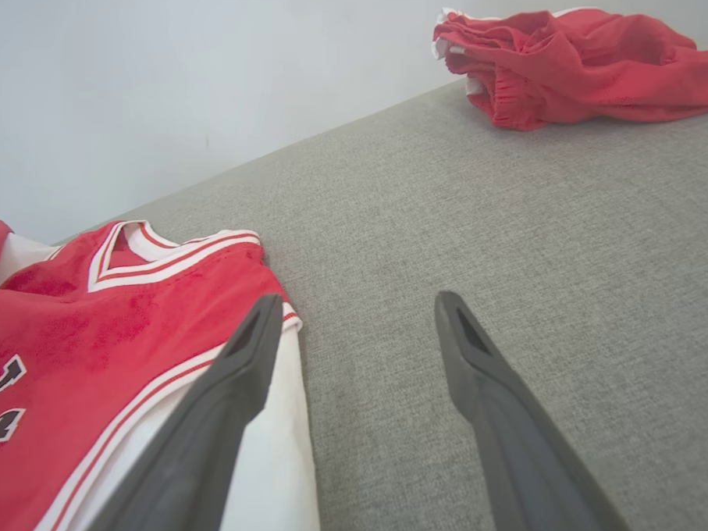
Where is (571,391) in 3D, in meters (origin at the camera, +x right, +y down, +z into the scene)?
(0.075, 0.043, 0.122)

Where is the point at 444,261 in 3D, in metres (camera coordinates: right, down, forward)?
(0.045, -0.002, 0.184)

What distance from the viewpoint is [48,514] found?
5.27 inches

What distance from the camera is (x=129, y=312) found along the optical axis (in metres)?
0.21

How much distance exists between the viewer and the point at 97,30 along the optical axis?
0.47 meters

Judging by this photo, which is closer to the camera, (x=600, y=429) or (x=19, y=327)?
(x=600, y=429)

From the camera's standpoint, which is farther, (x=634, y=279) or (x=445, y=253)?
(x=445, y=253)

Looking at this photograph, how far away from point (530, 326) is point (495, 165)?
0.12 metres

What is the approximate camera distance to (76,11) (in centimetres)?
46.0

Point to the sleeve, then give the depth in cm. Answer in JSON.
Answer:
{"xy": [271, 451], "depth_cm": 12.8}

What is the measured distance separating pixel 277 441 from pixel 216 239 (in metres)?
0.14

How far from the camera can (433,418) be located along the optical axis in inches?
5.13

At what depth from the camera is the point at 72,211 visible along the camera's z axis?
58.2 cm

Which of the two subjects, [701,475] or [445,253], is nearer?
[701,475]

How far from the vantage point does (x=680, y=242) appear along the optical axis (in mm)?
152

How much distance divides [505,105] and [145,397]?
0.823 feet

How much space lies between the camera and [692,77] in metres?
0.20

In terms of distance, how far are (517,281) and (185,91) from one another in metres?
0.52
